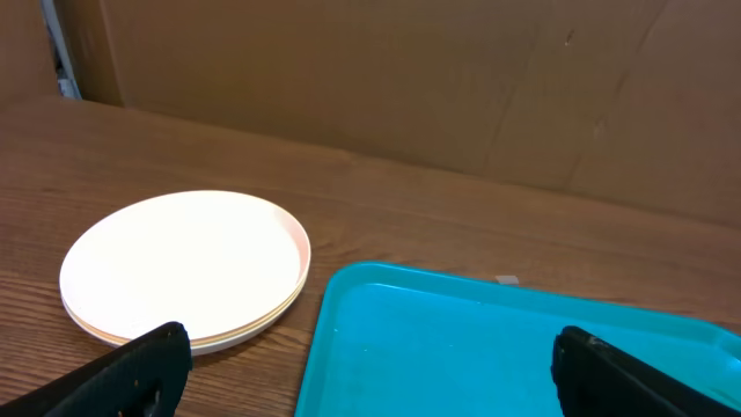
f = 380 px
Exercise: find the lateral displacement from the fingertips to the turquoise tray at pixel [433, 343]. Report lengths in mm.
right: 50mm

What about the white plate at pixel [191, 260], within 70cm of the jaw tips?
yes

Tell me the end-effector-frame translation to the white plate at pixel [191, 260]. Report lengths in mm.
left: 165mm / down: 120mm / forward: 215mm

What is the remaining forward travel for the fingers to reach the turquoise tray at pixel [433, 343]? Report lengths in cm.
~15.5cm

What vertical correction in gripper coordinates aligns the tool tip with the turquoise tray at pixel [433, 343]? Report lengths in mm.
down: 160mm

